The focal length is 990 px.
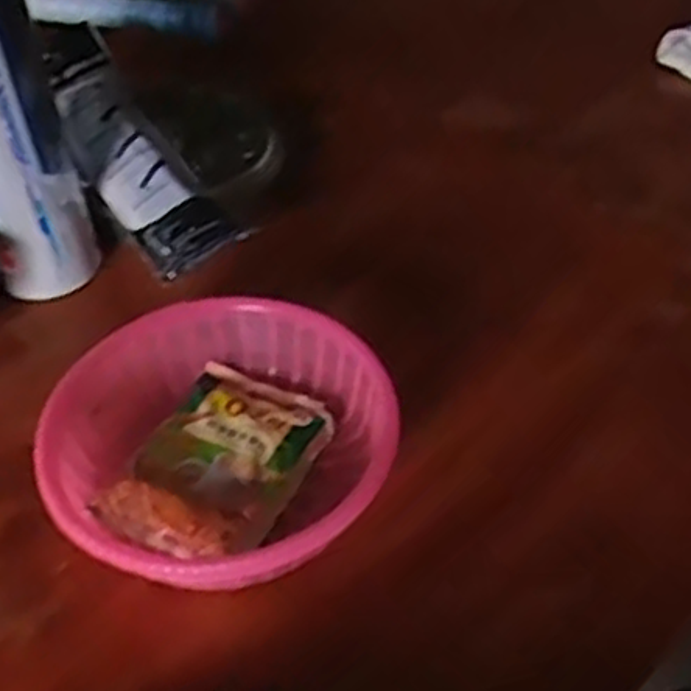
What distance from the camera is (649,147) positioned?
2.273 ft

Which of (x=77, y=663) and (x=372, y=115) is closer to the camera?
(x=77, y=663)

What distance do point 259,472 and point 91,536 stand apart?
0.307 ft

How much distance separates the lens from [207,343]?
560mm

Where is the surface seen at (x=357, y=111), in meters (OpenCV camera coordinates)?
(0.010, -0.173, 0.743)

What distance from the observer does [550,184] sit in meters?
0.659

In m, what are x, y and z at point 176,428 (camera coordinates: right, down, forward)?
(-0.088, 0.044, 0.529)

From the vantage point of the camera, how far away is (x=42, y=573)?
1.616 ft

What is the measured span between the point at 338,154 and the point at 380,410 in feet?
0.796

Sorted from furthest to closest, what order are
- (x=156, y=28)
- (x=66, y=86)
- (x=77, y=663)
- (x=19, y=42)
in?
(x=156, y=28), (x=66, y=86), (x=19, y=42), (x=77, y=663)

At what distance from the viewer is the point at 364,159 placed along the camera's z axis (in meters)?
0.669

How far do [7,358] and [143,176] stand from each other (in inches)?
5.30

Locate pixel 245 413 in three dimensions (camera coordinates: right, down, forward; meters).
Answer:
(-0.053, 0.036, 0.533)

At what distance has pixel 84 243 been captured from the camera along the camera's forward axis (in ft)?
2.048

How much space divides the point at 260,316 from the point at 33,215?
15.0 centimetres

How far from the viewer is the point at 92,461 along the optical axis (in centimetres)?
52.7

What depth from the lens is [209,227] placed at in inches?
23.18

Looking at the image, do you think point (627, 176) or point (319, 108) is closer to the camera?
point (627, 176)

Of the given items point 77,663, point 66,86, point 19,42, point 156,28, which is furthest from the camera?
point 156,28

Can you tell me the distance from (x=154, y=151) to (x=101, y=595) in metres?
0.279

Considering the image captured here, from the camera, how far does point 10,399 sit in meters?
0.576

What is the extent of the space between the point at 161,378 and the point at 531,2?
0.621m

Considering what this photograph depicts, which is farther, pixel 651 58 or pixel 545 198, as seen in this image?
pixel 651 58
